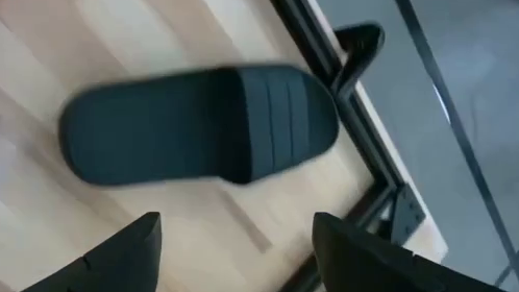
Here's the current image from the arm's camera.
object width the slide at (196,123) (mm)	82
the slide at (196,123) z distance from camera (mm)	265
